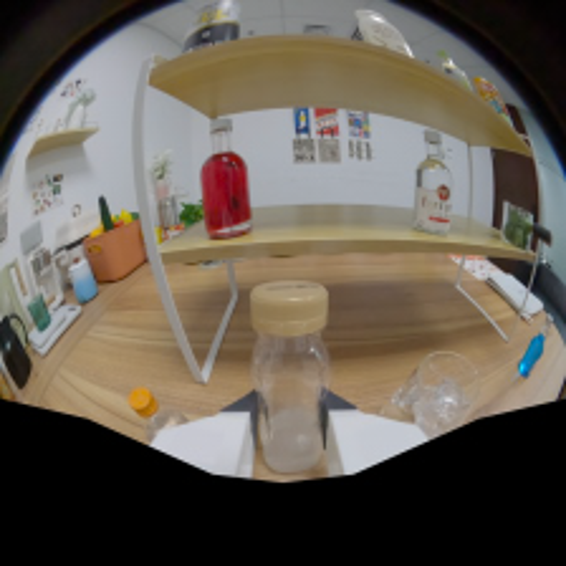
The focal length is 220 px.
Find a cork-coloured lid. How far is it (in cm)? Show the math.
Position in the image: (279, 307)
Opposite edges: (251, 308), (327, 308)
Span in pixels = 327 - 251 = 76 px
Real span ≈ 3.1 cm
Distance = focal length · real span / span in pixels = 220 · 3.1 / 76 = 9.0 cm
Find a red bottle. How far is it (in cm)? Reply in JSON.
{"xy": [226, 173], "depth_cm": 14.3}
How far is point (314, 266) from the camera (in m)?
0.51
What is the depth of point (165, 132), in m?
1.15
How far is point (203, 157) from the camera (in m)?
1.67
